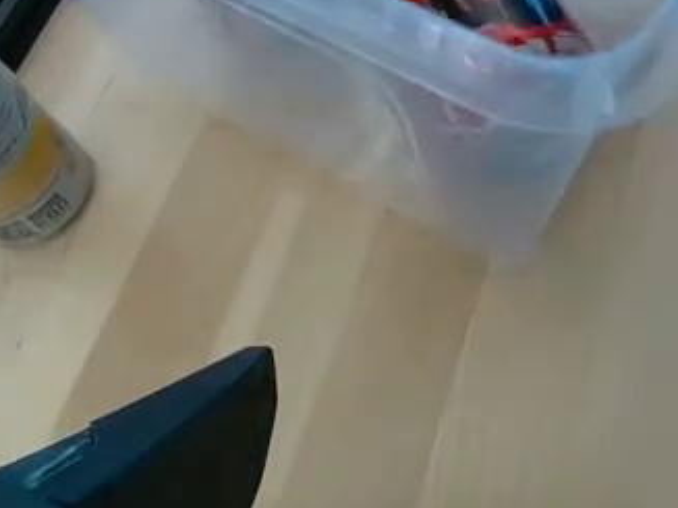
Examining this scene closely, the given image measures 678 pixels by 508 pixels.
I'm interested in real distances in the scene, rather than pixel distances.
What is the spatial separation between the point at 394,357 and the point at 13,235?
163 millimetres

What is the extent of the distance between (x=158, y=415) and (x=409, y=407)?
18.0 centimetres

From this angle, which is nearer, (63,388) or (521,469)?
(521,469)

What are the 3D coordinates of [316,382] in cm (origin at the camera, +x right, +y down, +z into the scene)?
(-0.8, 5.0, 26.1)

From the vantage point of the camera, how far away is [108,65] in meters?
0.33

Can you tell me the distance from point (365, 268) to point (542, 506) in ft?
0.37

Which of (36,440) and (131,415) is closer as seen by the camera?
(131,415)

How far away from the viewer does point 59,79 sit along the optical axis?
0.34 m

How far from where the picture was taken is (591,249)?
0.864ft

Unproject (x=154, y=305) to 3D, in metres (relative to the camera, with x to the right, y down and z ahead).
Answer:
(-0.074, 0.021, 0.284)

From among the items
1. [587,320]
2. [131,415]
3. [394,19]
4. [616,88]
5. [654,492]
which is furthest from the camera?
[587,320]

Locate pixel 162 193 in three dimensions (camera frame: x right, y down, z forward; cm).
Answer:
(-7.5, -2.6, 30.3)

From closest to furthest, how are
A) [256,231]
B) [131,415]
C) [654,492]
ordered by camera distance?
[131,415] → [654,492] → [256,231]

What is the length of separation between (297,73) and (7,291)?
15.2cm

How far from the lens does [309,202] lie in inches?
11.45

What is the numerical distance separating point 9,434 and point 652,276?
259 millimetres

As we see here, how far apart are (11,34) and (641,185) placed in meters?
0.30

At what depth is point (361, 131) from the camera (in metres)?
0.29

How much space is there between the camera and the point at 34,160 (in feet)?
0.88

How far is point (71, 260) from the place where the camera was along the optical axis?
297 mm

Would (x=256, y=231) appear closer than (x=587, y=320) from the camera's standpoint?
No

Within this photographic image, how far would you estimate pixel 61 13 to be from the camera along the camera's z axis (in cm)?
35.1

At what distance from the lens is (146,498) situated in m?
0.07
